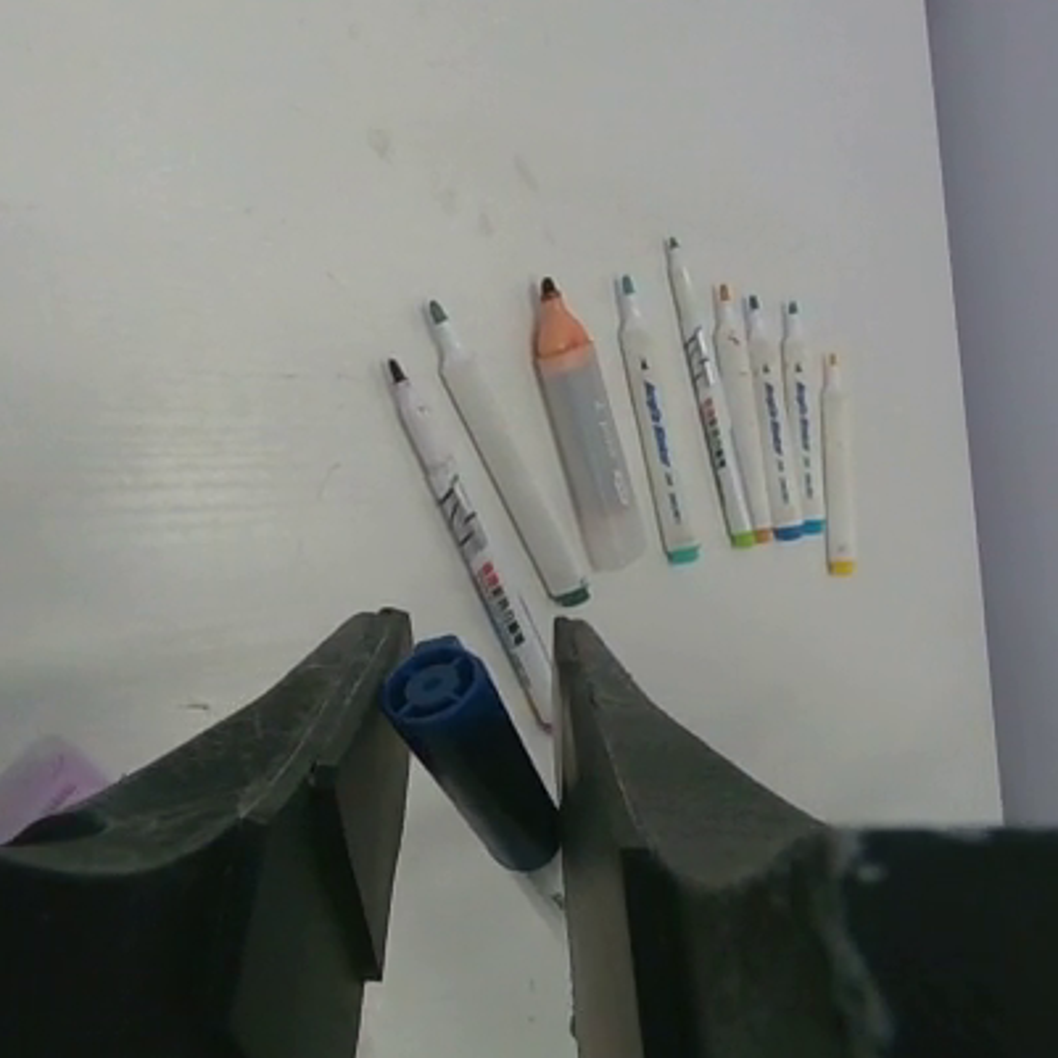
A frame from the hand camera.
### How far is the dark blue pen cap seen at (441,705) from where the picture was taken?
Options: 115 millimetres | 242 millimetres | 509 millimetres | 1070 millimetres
115 millimetres

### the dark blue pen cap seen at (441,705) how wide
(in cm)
1.1 centimetres

